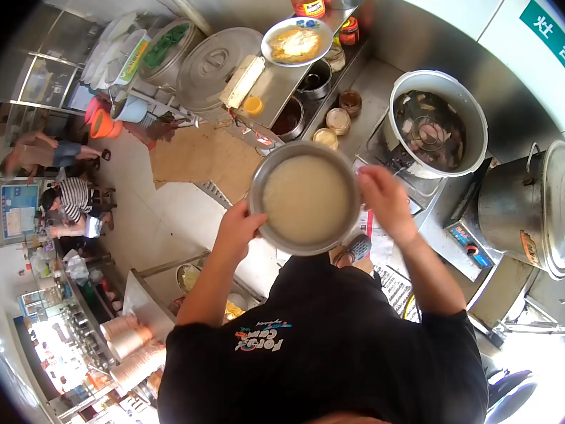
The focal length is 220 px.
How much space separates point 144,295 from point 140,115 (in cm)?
182.5

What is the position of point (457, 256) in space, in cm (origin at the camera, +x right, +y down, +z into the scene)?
(74.5, 18.6, 70.2)

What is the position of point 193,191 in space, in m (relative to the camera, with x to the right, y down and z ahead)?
(-0.692, -0.162, 1.605)

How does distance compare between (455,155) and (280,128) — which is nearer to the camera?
(455,155)

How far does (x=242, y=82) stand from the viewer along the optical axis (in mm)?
413

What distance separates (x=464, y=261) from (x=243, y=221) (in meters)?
0.927

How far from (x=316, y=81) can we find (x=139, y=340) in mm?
1412

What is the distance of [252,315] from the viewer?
310mm

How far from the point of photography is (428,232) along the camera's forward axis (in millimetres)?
754

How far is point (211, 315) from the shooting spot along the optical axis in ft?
1.188

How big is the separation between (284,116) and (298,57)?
263 millimetres

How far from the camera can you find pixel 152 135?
5.607 ft

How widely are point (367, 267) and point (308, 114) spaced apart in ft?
3.177

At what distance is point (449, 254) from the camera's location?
2.347 feet

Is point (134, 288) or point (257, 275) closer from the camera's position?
point (134, 288)

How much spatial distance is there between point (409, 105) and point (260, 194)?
0.481 metres

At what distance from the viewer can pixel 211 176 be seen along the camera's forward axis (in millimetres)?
1557

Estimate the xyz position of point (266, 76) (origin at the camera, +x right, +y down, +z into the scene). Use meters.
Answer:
(-0.043, -0.324, 0.449)

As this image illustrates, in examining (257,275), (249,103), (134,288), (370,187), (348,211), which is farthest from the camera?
(257,275)

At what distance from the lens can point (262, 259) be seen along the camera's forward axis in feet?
4.848

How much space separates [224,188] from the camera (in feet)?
5.003

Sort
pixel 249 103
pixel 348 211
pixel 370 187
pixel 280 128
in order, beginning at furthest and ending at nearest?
pixel 280 128 → pixel 249 103 → pixel 348 211 → pixel 370 187
